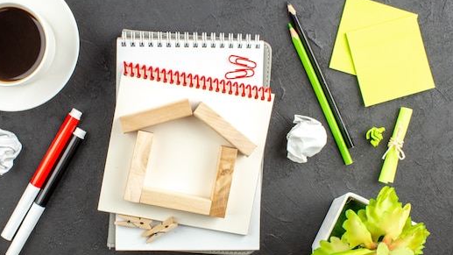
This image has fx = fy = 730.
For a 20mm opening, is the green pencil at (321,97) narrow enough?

yep

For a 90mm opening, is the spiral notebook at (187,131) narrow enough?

nope

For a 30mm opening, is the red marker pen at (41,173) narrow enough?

yep

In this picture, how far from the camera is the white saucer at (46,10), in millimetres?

696mm

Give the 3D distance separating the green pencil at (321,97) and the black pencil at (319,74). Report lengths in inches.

0.9in

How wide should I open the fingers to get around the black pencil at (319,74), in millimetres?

6mm

